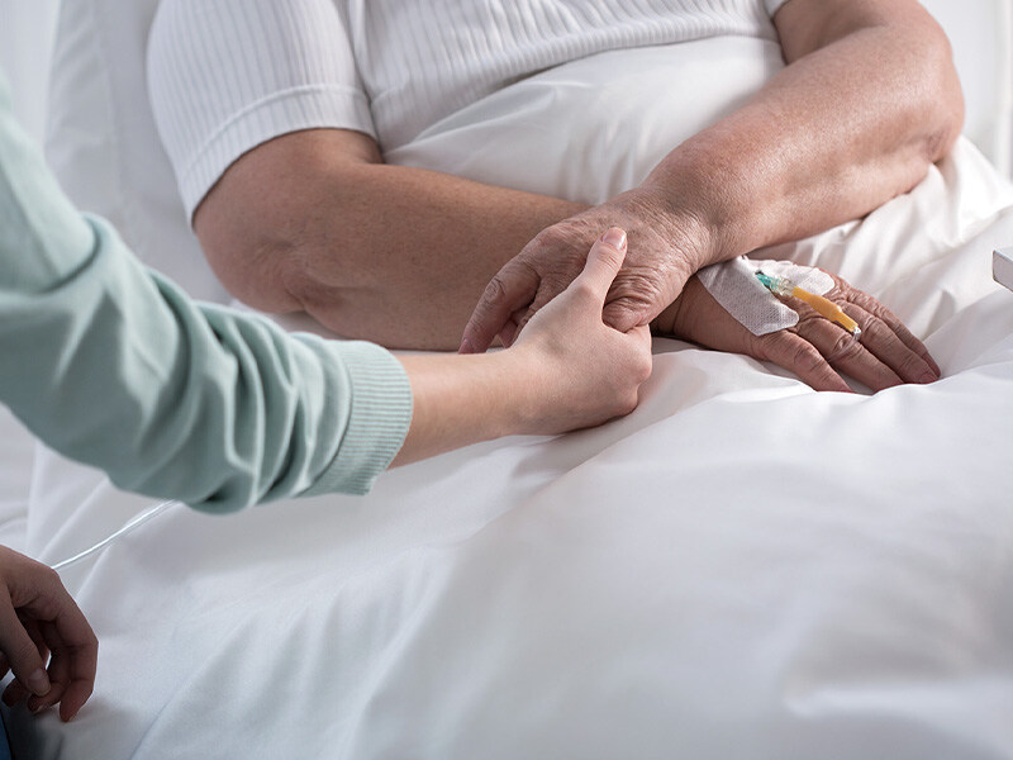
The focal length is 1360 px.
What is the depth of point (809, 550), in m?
0.718
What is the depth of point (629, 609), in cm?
71.8
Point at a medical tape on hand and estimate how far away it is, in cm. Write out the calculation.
Location: (756, 294)
Endpoints: (703, 285), (828, 291)
Size in the image = sqrt((828 - 703)**2 + (291 - 285)**2) = 125 px
Real size ~ 9.0 cm
Depth = focal length * real size / size in the image = 1360 * 9.0 / 125 = 97.9 cm
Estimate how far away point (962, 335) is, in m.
0.938
